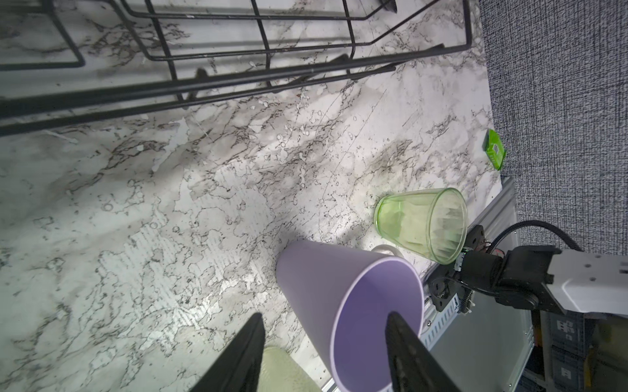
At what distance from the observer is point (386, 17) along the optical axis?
298 mm

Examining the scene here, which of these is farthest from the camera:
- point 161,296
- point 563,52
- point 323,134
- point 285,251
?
point 563,52

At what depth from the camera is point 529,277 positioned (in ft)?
1.02

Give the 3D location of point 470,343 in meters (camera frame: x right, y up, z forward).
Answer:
(0.334, -0.299, 0.489)

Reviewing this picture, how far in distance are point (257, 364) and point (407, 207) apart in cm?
22.2

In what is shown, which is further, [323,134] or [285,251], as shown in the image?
[323,134]

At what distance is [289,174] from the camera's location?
0.778ft

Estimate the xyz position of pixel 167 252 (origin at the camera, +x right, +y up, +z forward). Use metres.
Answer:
(-0.128, -0.041, 0.183)

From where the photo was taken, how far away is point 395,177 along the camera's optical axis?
32.8 centimetres

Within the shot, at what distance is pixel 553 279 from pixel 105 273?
1.607ft

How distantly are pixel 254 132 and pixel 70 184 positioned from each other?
13.6cm

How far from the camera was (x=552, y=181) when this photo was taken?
50.9 cm

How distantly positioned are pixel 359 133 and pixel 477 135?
0.32 meters

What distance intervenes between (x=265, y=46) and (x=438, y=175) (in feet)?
1.08

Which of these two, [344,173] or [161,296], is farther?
[344,173]

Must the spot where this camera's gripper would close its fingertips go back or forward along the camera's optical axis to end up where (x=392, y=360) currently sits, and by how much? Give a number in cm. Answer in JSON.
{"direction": "back", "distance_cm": 2.1}

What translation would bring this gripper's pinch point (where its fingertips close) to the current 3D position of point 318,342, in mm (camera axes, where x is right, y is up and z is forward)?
(-1, -31, 38)

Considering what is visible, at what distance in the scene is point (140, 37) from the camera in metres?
0.17

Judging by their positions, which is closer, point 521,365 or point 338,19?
point 338,19

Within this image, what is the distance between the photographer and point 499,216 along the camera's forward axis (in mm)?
524

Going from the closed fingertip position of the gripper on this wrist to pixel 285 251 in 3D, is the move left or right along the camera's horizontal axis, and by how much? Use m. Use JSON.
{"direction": "left", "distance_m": 0.037}

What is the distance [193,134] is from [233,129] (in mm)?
33

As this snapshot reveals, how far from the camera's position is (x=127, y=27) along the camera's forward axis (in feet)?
0.53

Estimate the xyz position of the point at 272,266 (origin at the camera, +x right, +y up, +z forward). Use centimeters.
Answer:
(-5.1, -6.6, 23.3)

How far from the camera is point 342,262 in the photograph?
151 millimetres

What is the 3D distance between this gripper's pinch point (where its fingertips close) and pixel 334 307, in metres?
0.03

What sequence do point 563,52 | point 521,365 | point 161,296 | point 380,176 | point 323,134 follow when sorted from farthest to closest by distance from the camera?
point 521,365 → point 563,52 → point 380,176 → point 323,134 → point 161,296
